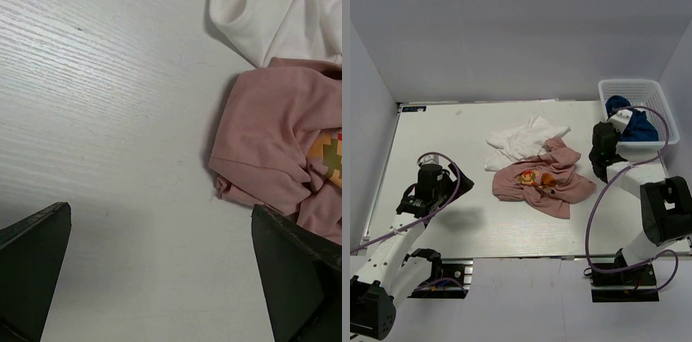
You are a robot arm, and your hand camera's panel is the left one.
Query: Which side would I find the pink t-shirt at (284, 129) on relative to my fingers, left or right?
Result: Right
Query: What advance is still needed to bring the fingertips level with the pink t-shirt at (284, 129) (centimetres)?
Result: Approx. 13.1 centimetres
